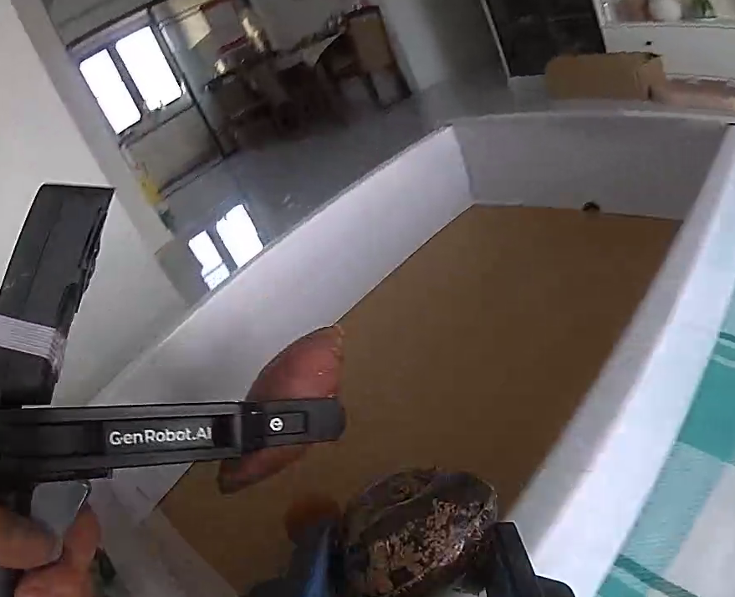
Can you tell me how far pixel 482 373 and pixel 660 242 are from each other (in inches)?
7.91

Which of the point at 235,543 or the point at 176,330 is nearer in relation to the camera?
the point at 235,543

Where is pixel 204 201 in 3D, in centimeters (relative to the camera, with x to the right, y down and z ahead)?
(-126.0, -78.7, 384.2)

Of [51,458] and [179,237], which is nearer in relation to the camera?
[51,458]

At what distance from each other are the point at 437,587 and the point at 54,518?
5.34 inches

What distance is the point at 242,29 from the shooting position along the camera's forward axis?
4828 mm

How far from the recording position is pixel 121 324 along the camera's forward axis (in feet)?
6.22

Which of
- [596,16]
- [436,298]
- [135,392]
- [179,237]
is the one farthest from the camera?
[179,237]

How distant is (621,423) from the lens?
0.499ft

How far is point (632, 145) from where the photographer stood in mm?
391

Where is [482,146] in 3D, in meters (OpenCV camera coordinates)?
(0.115, -0.161, 0.511)

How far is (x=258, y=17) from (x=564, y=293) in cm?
564.0

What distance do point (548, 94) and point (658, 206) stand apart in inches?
109.54

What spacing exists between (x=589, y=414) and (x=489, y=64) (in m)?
4.86

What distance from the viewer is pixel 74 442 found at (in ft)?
0.42

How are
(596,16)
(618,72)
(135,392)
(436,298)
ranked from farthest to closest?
(596,16)
(618,72)
(436,298)
(135,392)

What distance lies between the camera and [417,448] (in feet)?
0.98

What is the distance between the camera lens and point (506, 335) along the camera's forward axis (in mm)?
355

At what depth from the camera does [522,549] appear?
3.84 inches

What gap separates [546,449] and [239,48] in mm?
5579

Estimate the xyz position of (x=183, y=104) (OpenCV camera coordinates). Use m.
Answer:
(-1.853, -2.030, 4.757)

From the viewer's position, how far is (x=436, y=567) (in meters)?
0.10
